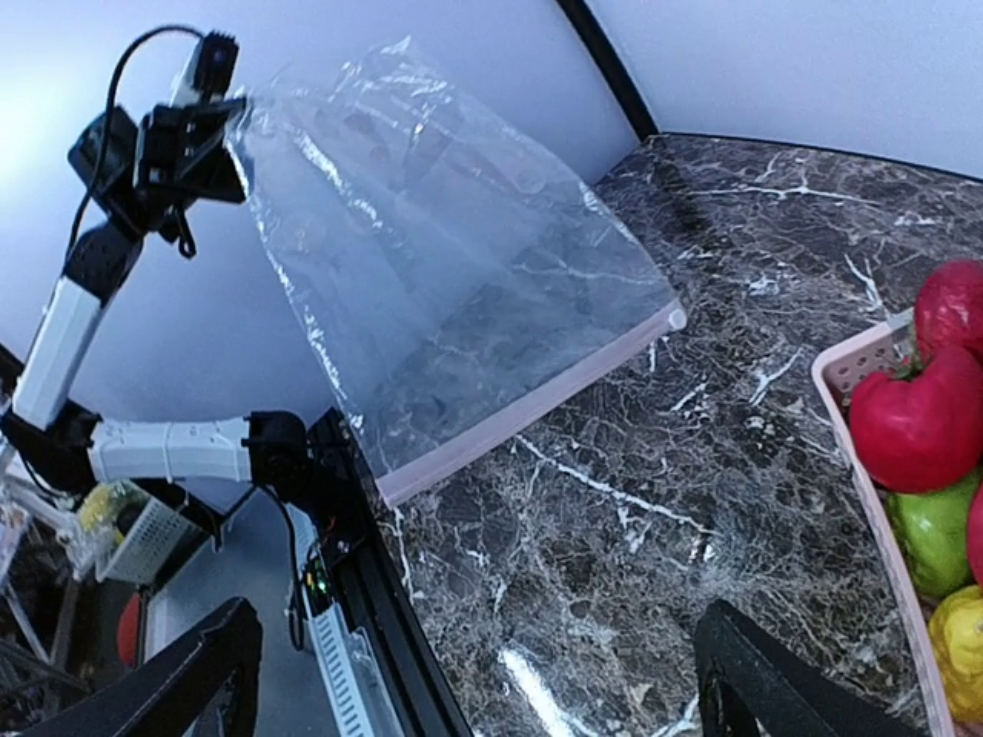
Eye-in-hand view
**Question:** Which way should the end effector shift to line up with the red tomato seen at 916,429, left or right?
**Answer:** right

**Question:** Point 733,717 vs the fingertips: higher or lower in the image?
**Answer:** lower

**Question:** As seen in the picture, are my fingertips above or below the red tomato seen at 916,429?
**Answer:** below

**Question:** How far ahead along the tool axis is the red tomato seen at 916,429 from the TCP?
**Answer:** 3.6 in

